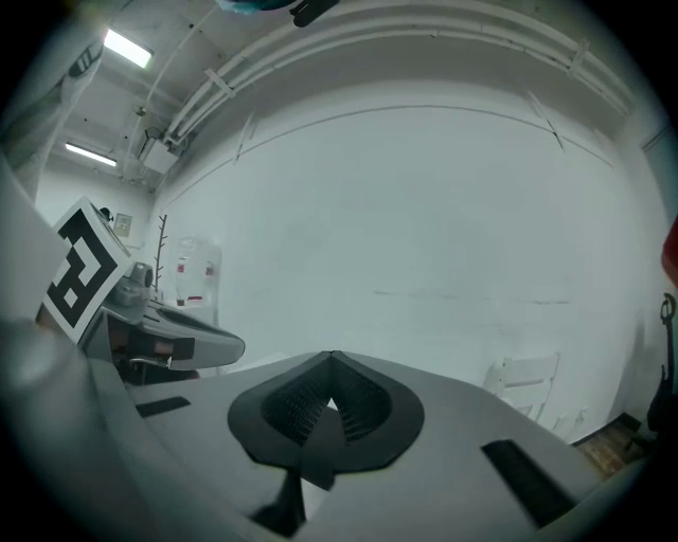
| the spot at <210, 233> depth value | 1060 mm. |
| more distant: the spot at <376, 391> or the spot at <301, 328> | The spot at <301, 328>. |
| d(the spot at <397, 347>, the spot at <335, 260>) | 446 mm. |
| the spot at <376, 391> ↔ the spot at <449, 256> distance | 649 mm. |
| deeper object, the spot at <320, 180> vs the spot at <397, 347> | The spot at <320, 180>. |
